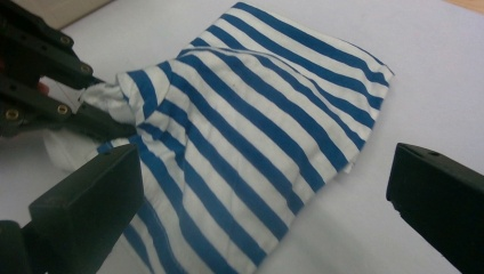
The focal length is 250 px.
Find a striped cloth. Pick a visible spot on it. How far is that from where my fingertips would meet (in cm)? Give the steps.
Where the fingertips would meet: at (261, 151), depth ≈ 11.2 cm
Striped cloth: at (256, 110), depth ≈ 16.0 cm
Ahead = object depth − fingertip depth = 16.0 − 11.2 = 4.8 cm
Right of the fingertips ≈ 0.1 cm
Down from the fingertips ≈ -2.4 cm
Distance = √(ahead² + right² + down²) = √(4.8² + 0.1² + (-2.4)²) = 5.4 cm
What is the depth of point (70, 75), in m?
0.164
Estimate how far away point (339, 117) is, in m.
0.158
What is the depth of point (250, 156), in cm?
14.8
